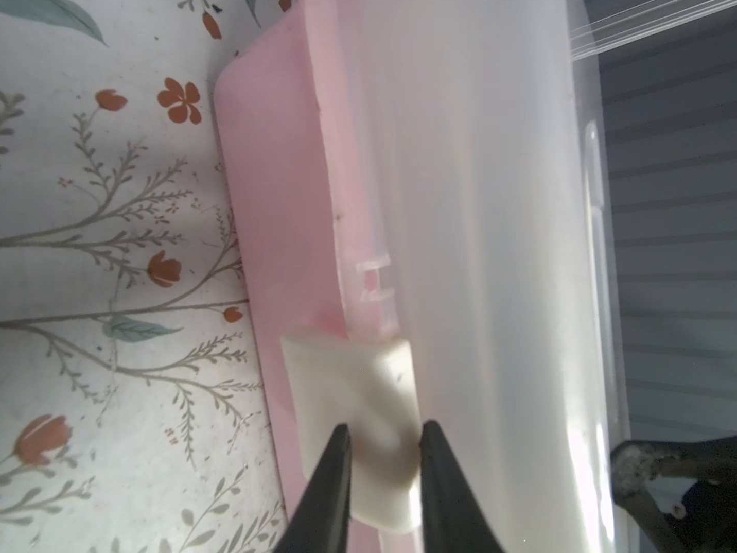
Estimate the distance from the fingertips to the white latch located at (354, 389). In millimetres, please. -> 16 mm
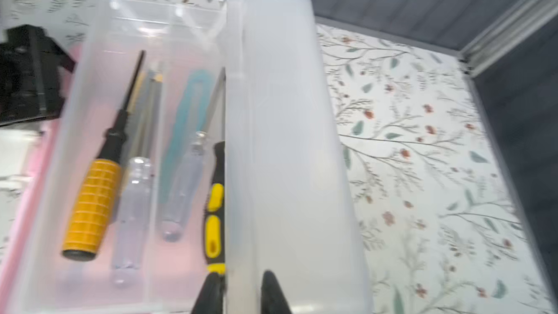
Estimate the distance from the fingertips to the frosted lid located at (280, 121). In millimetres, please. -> 74 mm
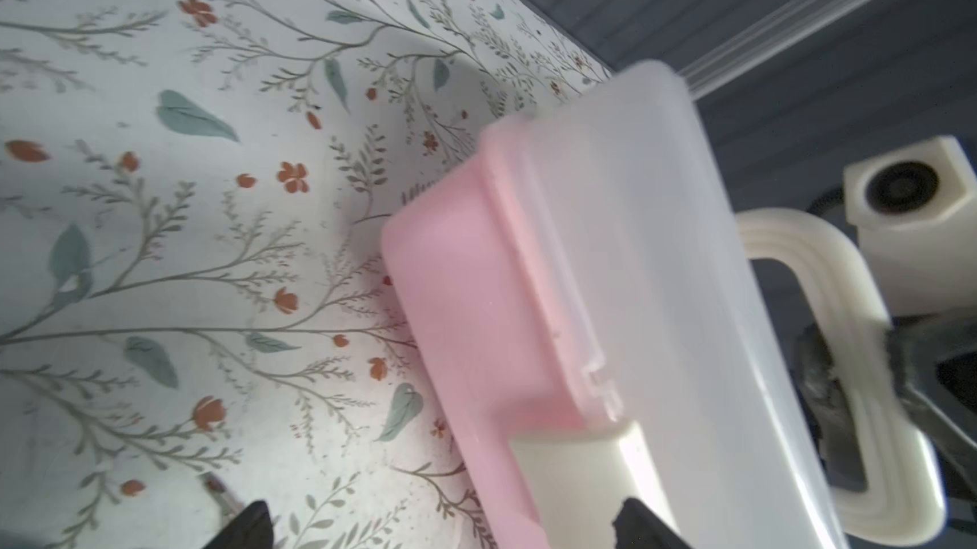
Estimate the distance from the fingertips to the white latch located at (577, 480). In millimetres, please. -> 64 mm
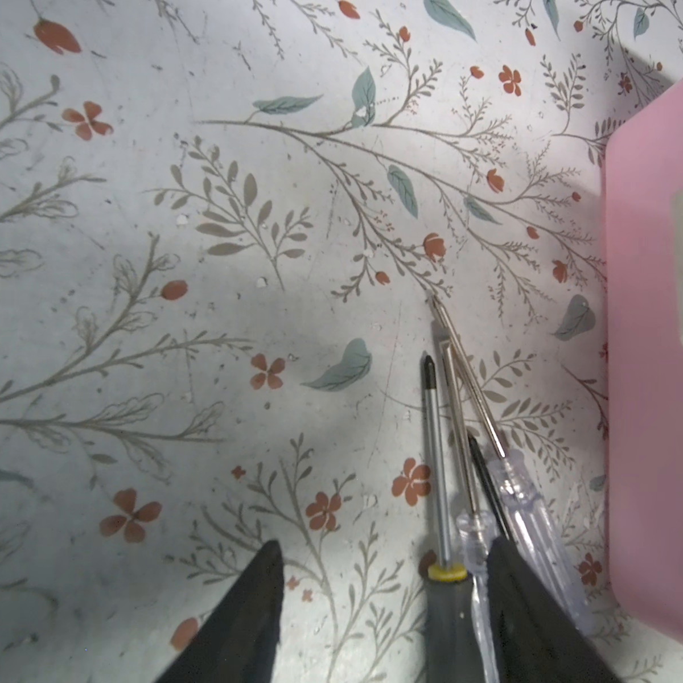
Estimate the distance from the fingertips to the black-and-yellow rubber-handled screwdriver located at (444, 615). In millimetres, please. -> 59 mm
